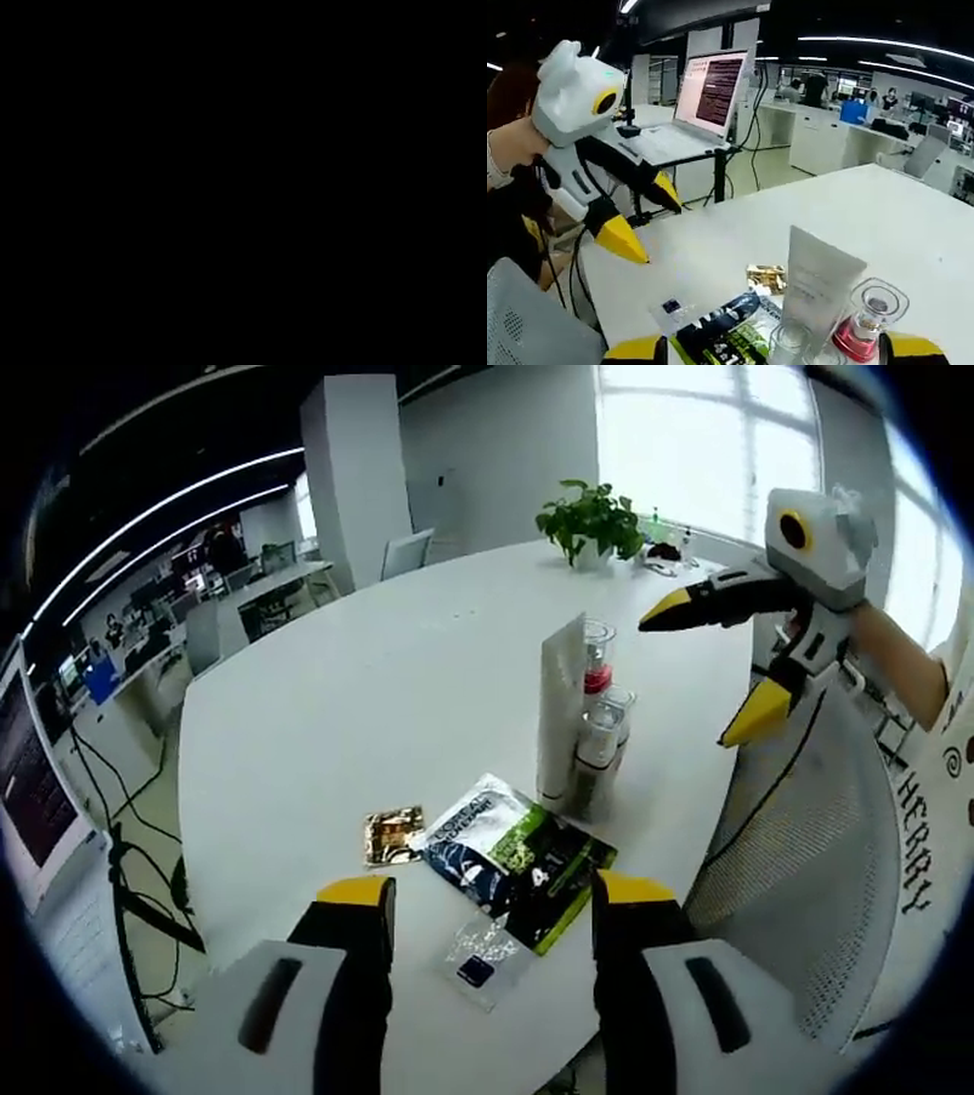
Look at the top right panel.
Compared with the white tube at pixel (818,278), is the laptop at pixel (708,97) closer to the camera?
No.
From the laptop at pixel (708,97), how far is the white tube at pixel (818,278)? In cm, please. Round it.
Approx. 60cm.
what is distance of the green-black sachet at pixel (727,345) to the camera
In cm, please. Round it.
Approx. 26cm.
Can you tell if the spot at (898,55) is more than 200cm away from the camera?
Yes.
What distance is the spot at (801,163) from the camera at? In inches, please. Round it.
Approx. 120in.
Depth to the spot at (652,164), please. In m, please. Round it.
Approx. 0.52m.
